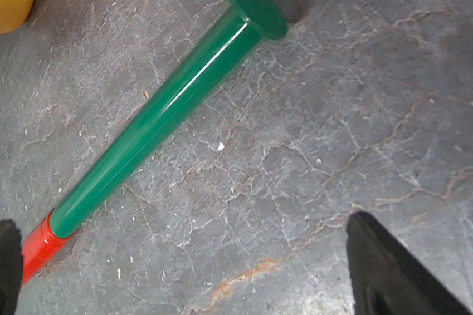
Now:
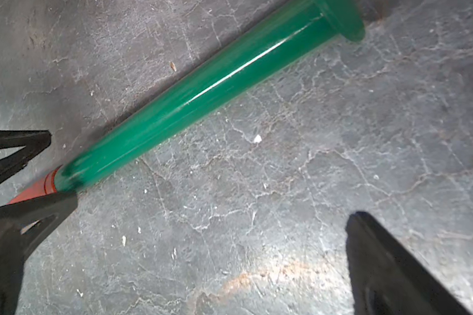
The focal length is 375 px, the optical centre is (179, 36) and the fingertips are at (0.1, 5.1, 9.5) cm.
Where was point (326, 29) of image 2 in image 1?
[252, 34]
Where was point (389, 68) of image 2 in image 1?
[314, 60]
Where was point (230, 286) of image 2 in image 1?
[215, 297]
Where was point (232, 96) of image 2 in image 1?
[192, 109]
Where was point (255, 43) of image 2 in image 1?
[200, 56]
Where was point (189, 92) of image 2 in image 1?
[153, 110]
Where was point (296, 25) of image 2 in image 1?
[229, 34]
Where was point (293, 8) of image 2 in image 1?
[225, 20]
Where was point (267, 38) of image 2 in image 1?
[208, 50]
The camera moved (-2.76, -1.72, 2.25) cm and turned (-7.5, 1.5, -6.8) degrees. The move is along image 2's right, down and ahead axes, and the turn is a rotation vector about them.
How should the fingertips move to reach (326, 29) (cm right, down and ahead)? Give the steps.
Same point in image 1: (252, 34)
Lens distortion: small
Without the rotation = (252, 34) rotated by (7.5, -1.5, 6.8) degrees = (245, -7)
Parallax in x = 245 − 326 = -81 px
Pixels from centre = 245 − 179 = 66 px
Depth = (focal length × move right − pixels from centre × move ahead) ÷ parallax = (375 × (-2.76) − 66 × 2.25) ÷ (-81) = (-1035 − 148.5) ÷ (-81) = -1183.5 ÷ (-81) = 14.6 cm
Right of the camera = (x − centre x) × depth ÷ focal length = (326 − 179) × 14.6 ÷ 375 = 5.7 cm
Down from the camera = (y − centre y) × depth ÷ focal length = (29 − 36) × 14.6 ÷ 375 = -0.3 cm
From the fingertips = (right, down, depth) − fingertips = (5.7, -0.3, 14.6) − (0.1, 5.1, 9.5) = (5.6, -5.4, 5.1) cm
Is that point where the fingertips would close? no
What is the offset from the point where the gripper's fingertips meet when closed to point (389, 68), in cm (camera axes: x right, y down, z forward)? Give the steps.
Same point in image 1: (314, 60)
Lens distortion: small
Without the rotation = (314, 60) rotated by (7.5, -1.5, 6.8) degrees = (302, 26)
Parallax in x = 302 − 389 = -87 px
Pixels from centre = 302 − 179 = 123 px
Depth = (focal length × move right − pixels from centre × move ahead) ÷ parallax = (375 × (-2.76) − 123 × 2.25) ÷ (-87) = (-1035 − 276.75) ÷ (-87) = -1311.75 ÷ (-87) = 15.1 cm
Right of the camera = (x − centre x) × depth ÷ focal length = (389 − 179) × 15.1 ÷ 375 = 8.5 cm
Down from the camera = (y − centre y) × depth ÷ focal length = (68 − 36) × 15.1 ÷ 375 = 1.3 cm
From the fingertips = (right, down, depth) − fingertips = (8.5, 1.3, 15.1) − (0.1, 5.1, 9.5) = (8.4, -3.8, 5.6) cm
Is that point where the fingertips would close? no
